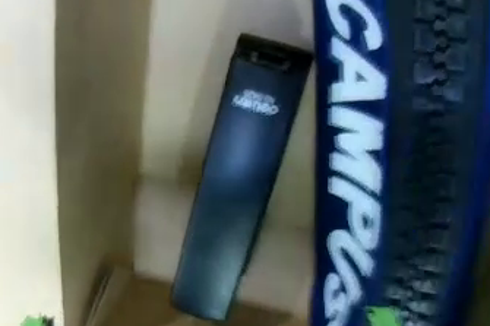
Input: Estimate the distance from the camera to the stapler near (240, 176). Measure in centimeters.
Output: 21.4 cm.
Input: Before the grasp: does the stapler near (240, 176) fit within a 5.8 cm grip aperture?
Output: Yes.
